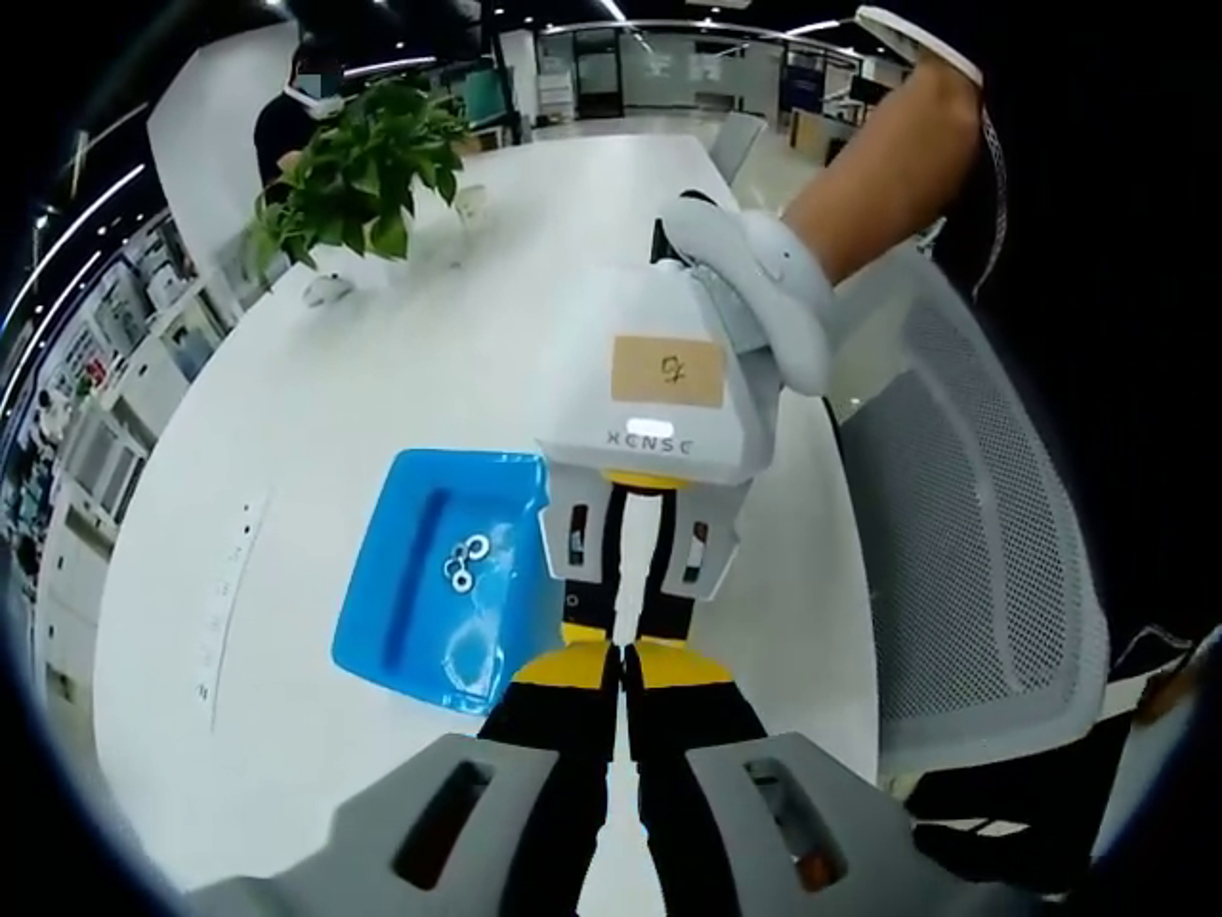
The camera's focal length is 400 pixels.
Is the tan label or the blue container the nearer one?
The tan label.
